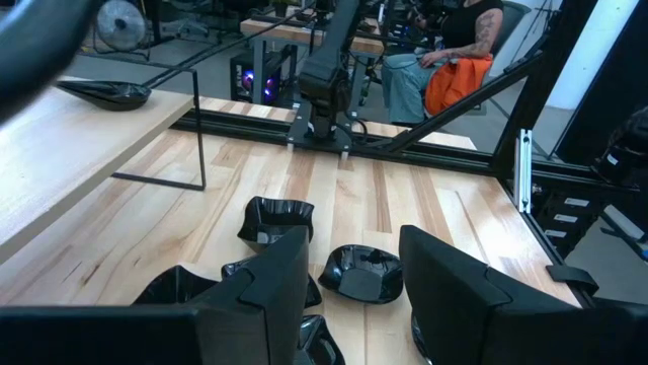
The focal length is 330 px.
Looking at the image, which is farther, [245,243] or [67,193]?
[245,243]

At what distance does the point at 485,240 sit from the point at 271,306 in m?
0.490

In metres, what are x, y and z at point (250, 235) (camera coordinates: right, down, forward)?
(-0.091, 0.060, 0.395)

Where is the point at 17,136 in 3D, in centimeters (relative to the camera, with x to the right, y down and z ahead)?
(-27.3, -4.4, 28.8)

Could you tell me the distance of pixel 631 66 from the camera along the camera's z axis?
2.048m

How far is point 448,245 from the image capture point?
0.088 metres

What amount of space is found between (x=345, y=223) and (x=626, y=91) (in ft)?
8.364

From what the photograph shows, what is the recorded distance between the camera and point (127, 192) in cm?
47.0

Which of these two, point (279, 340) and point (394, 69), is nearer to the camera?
point (279, 340)

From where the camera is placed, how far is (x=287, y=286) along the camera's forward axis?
0.073 meters

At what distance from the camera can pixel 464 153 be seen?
0.667m

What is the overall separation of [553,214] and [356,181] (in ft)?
1.411

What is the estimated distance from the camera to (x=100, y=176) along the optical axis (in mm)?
267

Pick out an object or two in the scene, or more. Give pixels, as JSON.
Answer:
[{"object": "seated person", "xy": [444, 56]}]

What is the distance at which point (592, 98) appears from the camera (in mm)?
2313

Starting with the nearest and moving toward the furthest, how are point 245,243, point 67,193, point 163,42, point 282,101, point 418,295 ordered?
point 418,295 → point 67,193 → point 245,243 → point 282,101 → point 163,42

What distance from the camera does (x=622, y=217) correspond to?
6.773ft

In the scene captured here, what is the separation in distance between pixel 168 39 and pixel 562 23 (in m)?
4.135
